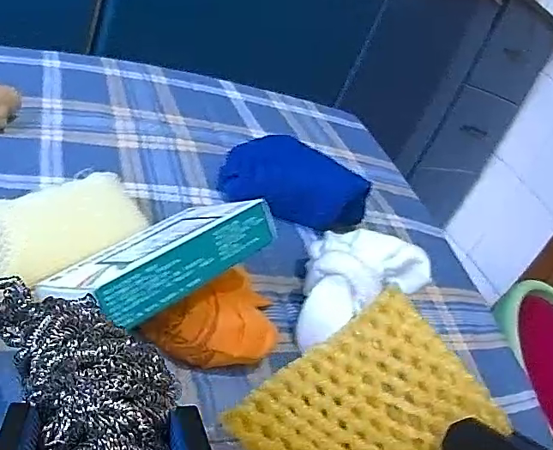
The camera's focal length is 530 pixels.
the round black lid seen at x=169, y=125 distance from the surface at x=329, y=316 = round black lid not visible
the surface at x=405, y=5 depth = 86 cm
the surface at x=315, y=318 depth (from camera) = 25 cm
